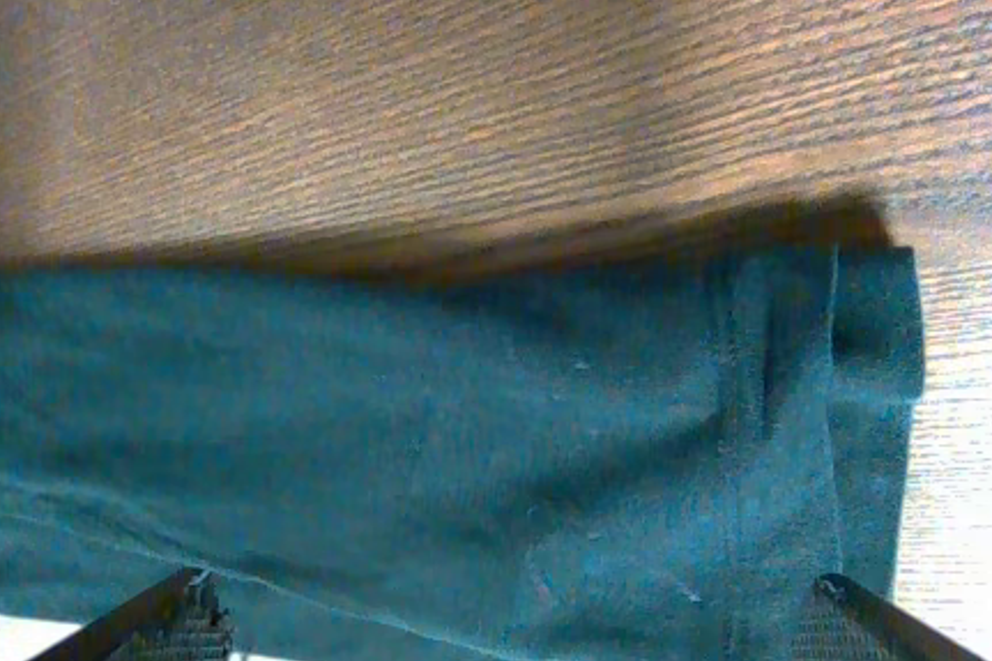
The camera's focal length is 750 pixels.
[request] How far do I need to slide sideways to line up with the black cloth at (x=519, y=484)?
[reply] right by 0.2cm
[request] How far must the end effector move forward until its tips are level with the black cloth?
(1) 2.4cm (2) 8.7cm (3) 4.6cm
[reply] (2)
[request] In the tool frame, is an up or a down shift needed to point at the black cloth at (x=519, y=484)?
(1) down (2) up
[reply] (1)
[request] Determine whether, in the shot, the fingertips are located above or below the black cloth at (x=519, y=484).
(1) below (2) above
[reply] (1)
